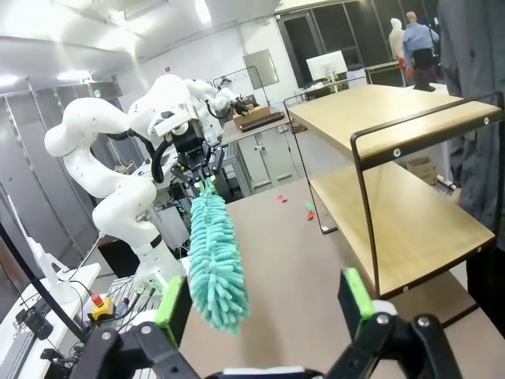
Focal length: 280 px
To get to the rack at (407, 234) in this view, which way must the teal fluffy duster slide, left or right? right
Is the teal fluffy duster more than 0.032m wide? yep
